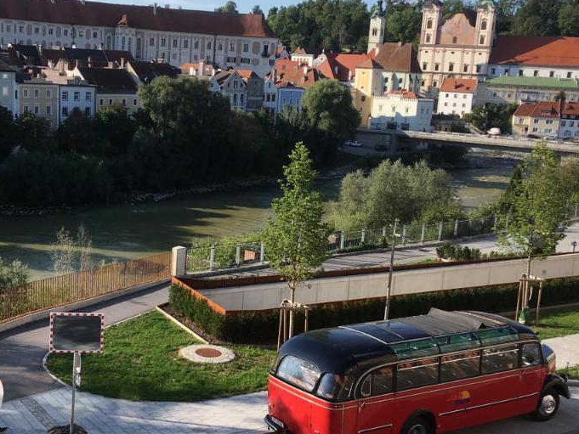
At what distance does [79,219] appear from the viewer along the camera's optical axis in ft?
175

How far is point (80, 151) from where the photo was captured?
217 ft

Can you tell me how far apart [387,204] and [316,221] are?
84.0 ft

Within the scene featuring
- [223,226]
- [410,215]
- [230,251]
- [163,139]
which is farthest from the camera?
[163,139]

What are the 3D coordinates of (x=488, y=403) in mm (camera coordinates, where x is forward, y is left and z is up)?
(12599, -3021, -2850)

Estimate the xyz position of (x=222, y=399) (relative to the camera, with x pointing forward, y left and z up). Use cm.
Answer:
(1356, 114, -311)

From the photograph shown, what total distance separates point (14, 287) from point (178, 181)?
5114 centimetres

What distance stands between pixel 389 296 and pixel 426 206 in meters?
24.7

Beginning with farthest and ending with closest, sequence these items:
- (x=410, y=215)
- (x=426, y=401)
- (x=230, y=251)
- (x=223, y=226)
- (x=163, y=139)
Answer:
(x=163, y=139) → (x=223, y=226) → (x=410, y=215) → (x=230, y=251) → (x=426, y=401)

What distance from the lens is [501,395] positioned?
12.8 meters

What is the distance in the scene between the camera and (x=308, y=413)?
1107 cm

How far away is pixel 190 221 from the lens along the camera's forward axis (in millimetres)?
55344

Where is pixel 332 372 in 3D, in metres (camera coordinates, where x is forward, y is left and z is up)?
(10.93, -0.57, -2.10)

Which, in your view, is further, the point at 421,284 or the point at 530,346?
the point at 421,284

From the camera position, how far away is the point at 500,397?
12.7 meters

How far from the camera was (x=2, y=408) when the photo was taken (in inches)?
484

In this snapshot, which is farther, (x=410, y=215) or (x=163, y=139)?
(x=163, y=139)

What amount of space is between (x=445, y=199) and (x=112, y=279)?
28.4 metres

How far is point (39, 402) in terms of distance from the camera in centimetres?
1275

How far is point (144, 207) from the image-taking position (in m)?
60.1

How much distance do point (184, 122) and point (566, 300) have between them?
4956cm

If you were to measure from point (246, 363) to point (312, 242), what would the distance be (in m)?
2.95
